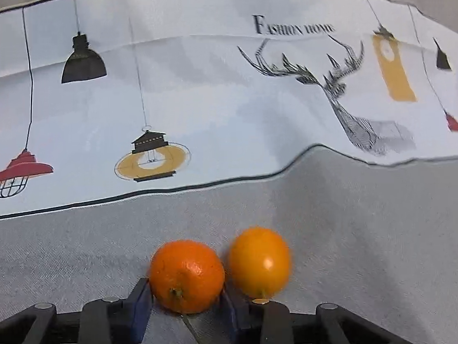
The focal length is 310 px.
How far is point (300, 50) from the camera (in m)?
0.357
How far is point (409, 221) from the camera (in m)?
0.183
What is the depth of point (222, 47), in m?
0.350
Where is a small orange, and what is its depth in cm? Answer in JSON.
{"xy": [186, 274], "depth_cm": 13.0}
